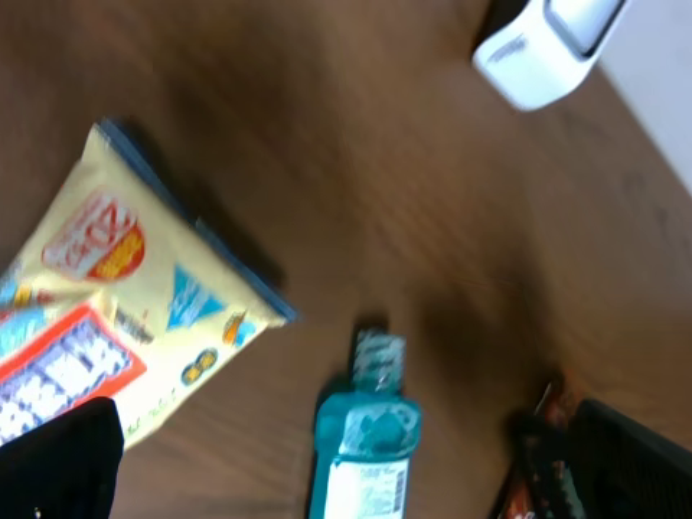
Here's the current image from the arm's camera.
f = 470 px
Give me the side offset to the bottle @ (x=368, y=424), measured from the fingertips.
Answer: right 2 cm
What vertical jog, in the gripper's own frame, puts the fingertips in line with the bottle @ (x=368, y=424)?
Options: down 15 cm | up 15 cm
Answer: down 15 cm
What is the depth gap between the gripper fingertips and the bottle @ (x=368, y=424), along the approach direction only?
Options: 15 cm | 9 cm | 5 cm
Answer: 15 cm
